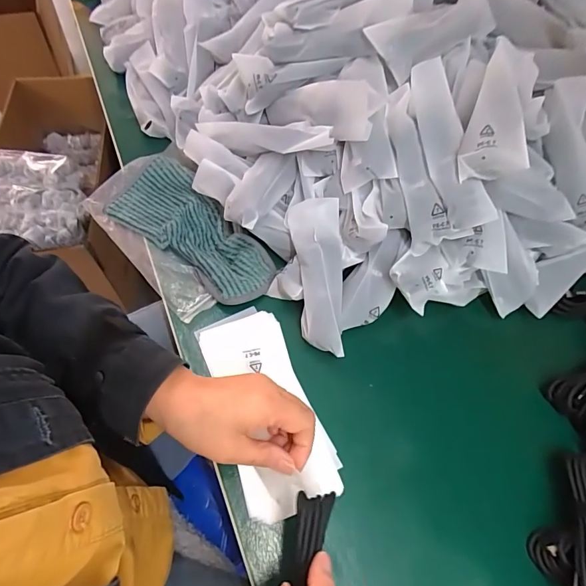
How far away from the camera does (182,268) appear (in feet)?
1.39

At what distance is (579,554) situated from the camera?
311 mm

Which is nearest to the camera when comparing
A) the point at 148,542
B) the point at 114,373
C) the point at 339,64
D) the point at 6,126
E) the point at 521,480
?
the point at 114,373

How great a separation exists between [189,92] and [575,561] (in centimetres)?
59.7

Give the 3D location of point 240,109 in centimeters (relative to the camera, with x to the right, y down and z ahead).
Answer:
(-5.9, -20.3, 45.0)

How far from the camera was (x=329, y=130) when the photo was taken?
39.5cm

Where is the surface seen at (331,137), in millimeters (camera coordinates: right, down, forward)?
(36, -150, 399)

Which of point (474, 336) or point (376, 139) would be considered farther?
point (474, 336)

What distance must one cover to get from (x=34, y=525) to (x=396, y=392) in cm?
34.7

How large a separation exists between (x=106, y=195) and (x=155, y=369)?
0.27 meters

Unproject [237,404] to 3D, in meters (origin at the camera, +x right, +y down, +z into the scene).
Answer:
(-0.041, 0.081, 0.285)

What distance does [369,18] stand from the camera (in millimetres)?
405

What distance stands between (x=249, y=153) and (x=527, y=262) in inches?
12.19

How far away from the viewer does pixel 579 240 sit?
1.393 ft

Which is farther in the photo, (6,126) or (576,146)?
(6,126)

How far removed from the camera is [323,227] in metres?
0.41

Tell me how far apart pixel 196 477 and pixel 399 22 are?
1.826 ft

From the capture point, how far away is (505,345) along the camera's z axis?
1.440ft

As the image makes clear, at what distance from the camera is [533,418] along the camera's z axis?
40.6 centimetres

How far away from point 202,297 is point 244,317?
50 mm

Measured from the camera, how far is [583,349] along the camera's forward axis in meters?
0.43

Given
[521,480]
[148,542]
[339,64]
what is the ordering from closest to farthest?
[148,542] → [521,480] → [339,64]

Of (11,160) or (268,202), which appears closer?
(268,202)
